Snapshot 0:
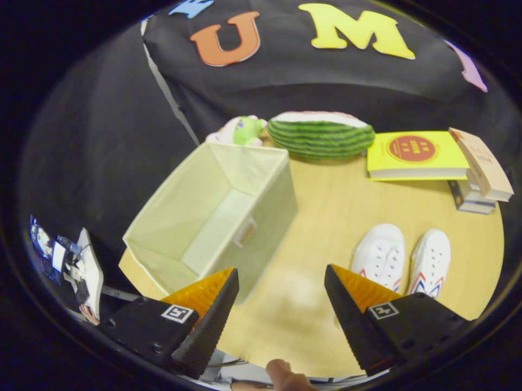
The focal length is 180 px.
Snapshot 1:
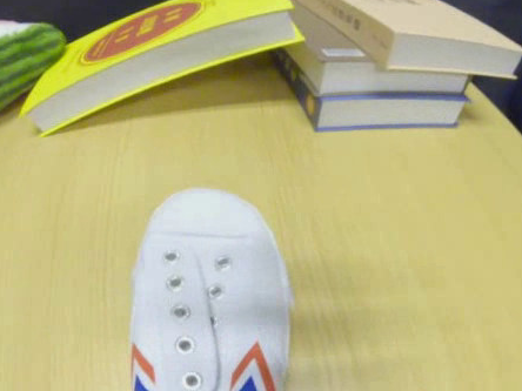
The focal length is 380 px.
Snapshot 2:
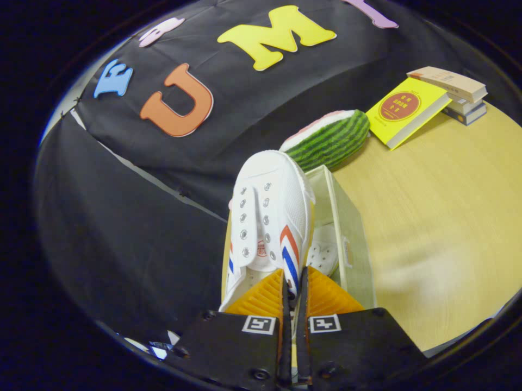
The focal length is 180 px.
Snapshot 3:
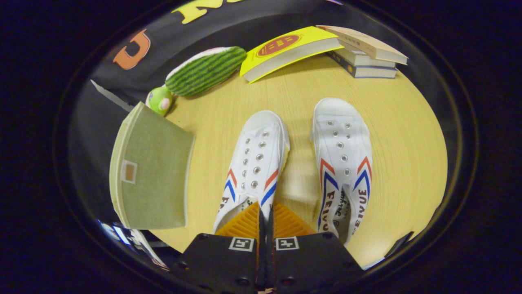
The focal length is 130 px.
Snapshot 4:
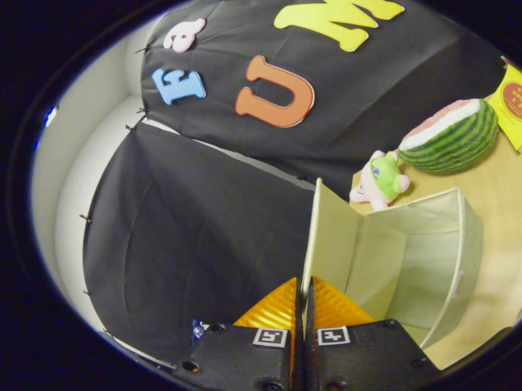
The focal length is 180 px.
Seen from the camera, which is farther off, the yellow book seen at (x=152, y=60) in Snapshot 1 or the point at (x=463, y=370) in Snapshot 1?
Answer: the yellow book seen at (x=152, y=60) in Snapshot 1
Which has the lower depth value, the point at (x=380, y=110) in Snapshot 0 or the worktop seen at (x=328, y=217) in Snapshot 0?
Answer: the worktop seen at (x=328, y=217) in Snapshot 0
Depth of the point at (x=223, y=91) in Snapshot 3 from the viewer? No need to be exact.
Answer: approx. 337 mm
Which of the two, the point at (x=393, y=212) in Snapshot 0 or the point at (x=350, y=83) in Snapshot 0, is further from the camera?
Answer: the point at (x=350, y=83) in Snapshot 0
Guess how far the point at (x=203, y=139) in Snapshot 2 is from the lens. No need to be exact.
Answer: approx. 691 mm
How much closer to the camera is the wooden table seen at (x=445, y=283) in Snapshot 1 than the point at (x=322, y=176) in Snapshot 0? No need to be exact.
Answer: 186 mm
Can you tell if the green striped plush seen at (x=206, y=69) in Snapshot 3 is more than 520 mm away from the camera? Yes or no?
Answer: no
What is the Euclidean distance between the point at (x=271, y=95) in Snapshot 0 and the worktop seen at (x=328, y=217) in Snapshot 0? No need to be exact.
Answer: approx. 563 mm
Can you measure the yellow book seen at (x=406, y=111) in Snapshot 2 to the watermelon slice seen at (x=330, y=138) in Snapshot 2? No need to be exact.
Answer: approx. 244 mm
